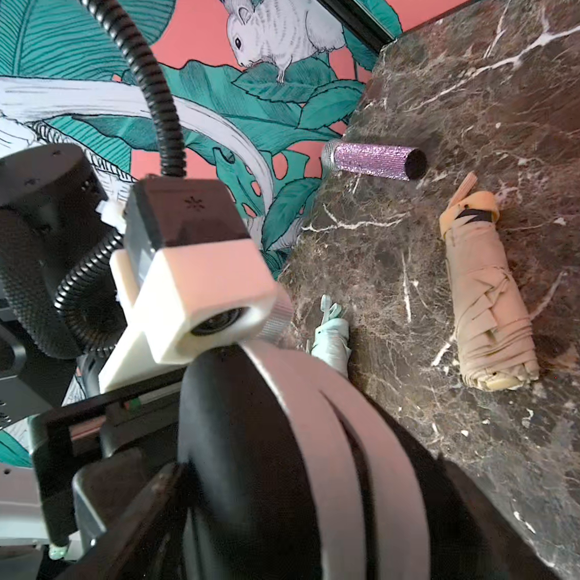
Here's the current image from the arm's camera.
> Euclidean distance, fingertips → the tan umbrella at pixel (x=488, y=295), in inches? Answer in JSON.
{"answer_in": 8.8}
